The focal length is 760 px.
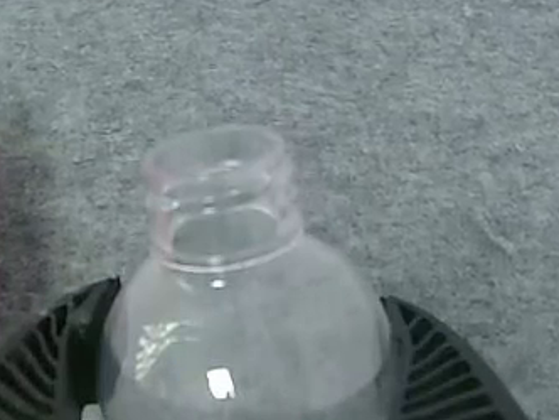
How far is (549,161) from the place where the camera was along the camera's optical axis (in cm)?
37.3

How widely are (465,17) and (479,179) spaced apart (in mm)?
121

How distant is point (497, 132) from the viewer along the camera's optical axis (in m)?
0.38

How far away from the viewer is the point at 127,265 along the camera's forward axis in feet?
1.07

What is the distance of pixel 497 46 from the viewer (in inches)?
16.69

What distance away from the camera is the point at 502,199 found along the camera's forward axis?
1.176 ft

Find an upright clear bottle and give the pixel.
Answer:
[234, 339]

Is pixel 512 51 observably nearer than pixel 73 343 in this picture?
No

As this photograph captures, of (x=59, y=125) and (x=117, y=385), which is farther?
(x=59, y=125)

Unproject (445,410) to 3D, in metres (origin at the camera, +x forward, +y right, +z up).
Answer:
(0.099, 0.021, -0.025)

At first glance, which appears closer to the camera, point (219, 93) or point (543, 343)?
point (543, 343)

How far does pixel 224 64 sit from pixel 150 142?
68 mm

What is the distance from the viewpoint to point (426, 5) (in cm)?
44.4

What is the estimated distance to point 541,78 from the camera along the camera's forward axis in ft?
1.34

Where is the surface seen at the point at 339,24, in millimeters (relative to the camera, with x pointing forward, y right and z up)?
(431, 34, 106)

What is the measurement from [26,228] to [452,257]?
0.620 feet

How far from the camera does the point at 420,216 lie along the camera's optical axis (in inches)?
13.78

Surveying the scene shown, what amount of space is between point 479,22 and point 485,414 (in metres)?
0.37
